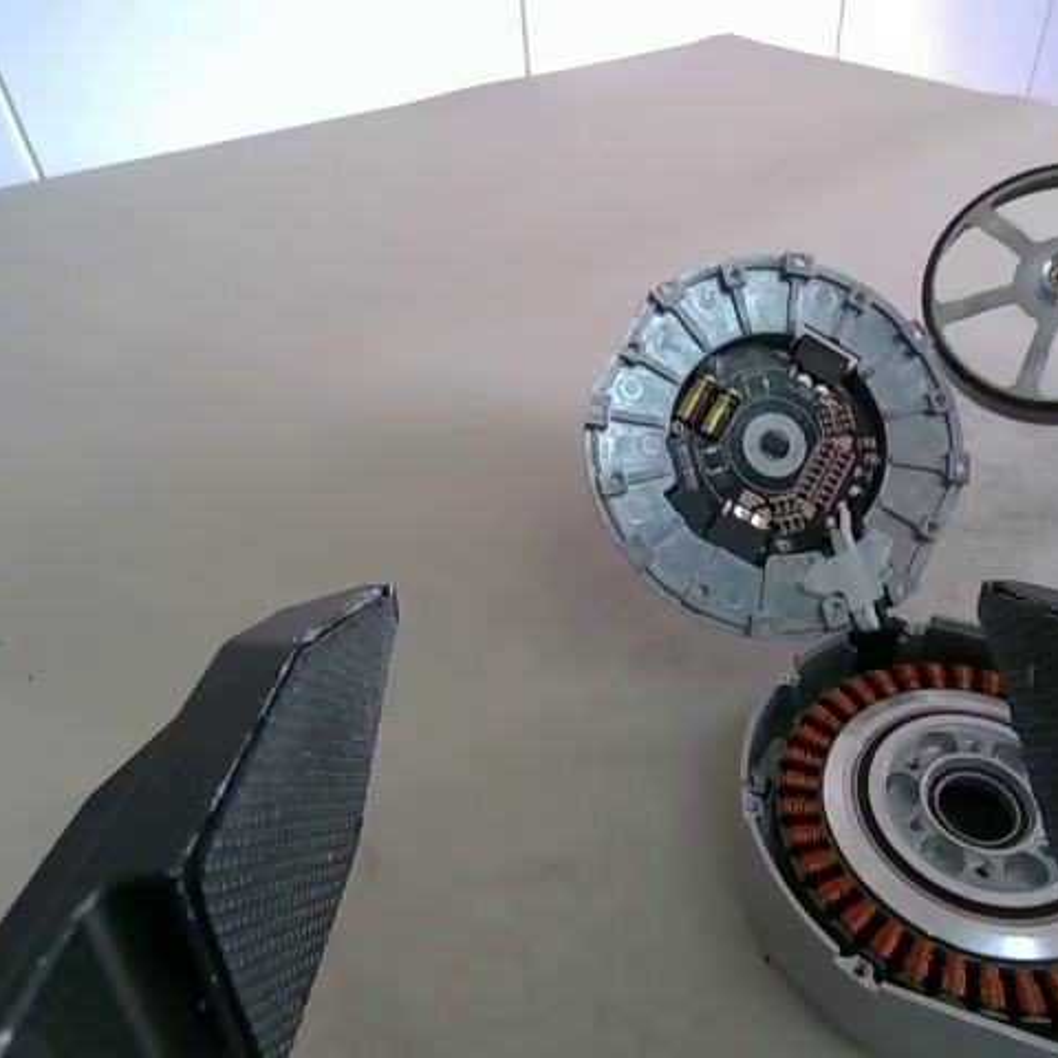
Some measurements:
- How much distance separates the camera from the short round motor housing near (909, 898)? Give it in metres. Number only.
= 0.157
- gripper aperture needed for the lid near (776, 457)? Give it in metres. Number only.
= 0.084
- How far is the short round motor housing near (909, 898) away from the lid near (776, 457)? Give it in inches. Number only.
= 3.9
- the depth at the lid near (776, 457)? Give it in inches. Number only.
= 8.1
